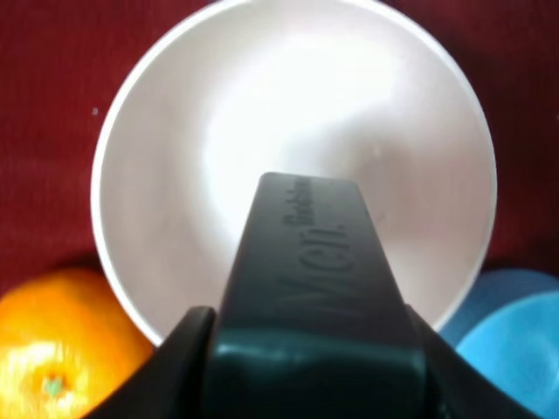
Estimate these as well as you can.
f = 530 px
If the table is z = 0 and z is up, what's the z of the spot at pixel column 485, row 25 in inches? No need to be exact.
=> 0
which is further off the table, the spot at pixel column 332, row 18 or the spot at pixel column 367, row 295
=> spot at pixel column 367, row 295
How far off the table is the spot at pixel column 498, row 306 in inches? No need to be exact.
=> 2
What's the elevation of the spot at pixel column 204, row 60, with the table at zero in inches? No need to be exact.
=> 1
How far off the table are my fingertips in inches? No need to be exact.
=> 6
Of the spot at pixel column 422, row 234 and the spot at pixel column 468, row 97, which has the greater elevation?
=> spot at pixel column 468, row 97
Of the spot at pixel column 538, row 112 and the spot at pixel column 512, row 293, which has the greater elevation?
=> spot at pixel column 512, row 293
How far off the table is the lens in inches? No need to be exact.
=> 10
